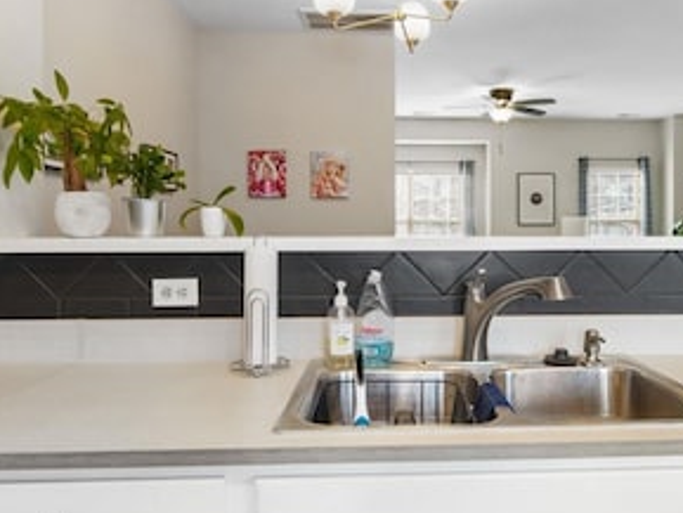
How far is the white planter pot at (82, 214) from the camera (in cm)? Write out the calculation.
Endpoints: (54, 214), (112, 214)
Real span: about 14.3 cm
Apparent span = 112 - 54 = 58 px
Focal length: about 670 px
Depth = focal length * real span / apparent span = 670 * 14.3 / 58 = 165.2 cm
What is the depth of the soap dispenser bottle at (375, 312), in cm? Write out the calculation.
Endpoints: (375, 268), (375, 368)
Real span: about 23.8 cm
Apparent span = 368 - 268 = 100 px
Depth = focal length * real span / apparent span = 670 * 23.8 / 100 = 159.5 cm
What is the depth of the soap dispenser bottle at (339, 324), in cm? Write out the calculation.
Endpoints: (337, 280), (341, 369)
Real span: about 20.8 cm
Apparent span = sqrt((341 - 337)^2 + (369 - 280)^2) = 89 px
Depth = focal length * real span / apparent span = 670 * 20.8 / 89 = 156.6 cm
